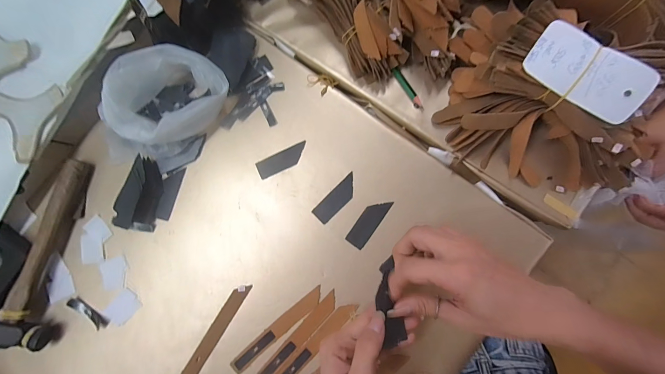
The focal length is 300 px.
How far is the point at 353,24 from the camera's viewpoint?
33.2cm

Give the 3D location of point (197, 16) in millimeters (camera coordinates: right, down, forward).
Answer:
(-154, -195, 340)

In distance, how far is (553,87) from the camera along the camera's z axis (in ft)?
0.906

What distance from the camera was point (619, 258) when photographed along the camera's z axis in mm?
984

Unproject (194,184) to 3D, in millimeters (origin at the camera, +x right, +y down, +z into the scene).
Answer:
(-168, -3, 361)

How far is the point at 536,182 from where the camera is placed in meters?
0.328

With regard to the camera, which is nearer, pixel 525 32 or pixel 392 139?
pixel 525 32

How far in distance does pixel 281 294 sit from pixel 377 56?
28.9cm

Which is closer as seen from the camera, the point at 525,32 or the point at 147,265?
the point at 525,32

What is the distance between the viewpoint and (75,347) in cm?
34.4

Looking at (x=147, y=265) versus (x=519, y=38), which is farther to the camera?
(x=147, y=265)

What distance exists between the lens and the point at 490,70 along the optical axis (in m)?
0.304

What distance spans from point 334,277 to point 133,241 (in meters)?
0.246

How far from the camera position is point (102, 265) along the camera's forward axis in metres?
0.354

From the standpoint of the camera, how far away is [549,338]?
223 millimetres

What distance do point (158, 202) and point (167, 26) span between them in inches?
7.90

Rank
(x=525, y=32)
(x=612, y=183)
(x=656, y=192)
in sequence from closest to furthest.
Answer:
(x=525, y=32), (x=612, y=183), (x=656, y=192)

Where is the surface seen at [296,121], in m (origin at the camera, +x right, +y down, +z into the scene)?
(-0.044, -0.080, 0.363)

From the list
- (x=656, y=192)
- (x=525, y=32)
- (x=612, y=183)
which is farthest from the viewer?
(x=656, y=192)

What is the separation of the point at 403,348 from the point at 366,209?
0.504 ft

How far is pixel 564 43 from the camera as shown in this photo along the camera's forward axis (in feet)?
0.883

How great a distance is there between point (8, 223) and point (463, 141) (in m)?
0.538

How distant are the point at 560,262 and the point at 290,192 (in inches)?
41.77
